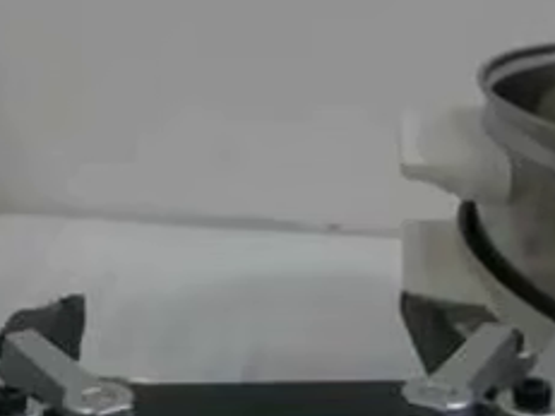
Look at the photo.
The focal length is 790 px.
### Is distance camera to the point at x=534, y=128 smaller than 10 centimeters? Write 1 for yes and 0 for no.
0

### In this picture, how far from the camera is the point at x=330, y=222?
73.8 centimeters.

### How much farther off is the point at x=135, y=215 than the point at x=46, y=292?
13.7 centimeters.

